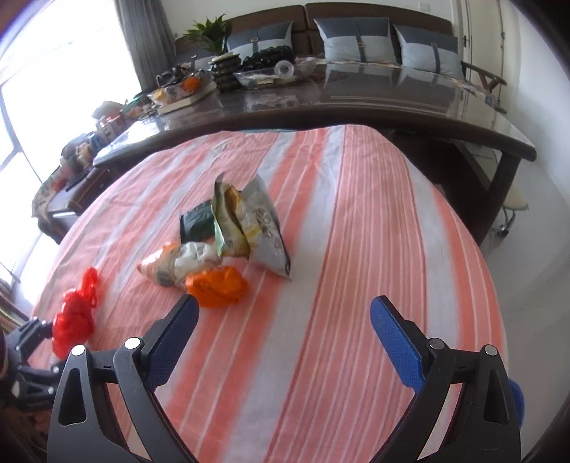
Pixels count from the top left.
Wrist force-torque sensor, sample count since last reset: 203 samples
Answer this for the image: pixel <372, 241> closer to the camera than pixel <307, 197>? Answer: Yes
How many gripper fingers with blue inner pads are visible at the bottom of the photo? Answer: Two gripper fingers with blue inner pads are visible.
is pixel <449, 271> further away than 7.5 centimeters from cam Answer: Yes
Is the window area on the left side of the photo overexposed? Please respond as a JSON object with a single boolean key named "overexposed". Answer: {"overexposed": true}
Determine whether the wrappers at <228, 242> or pixel <299, 106> is closer to the camera. Reply in plain English. Answer: Going with the wrappers at <228, 242>.
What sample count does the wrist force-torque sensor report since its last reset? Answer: The wrist force-torque sensor reports 203 samples since its last reset.
Camera-to-pixel <239, 319> range? No need to be exact. Reply in plain English. Answer: The camera is 16 centimeters from pixel <239, 319>.
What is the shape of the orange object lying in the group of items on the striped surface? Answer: The orange object is roughly round.
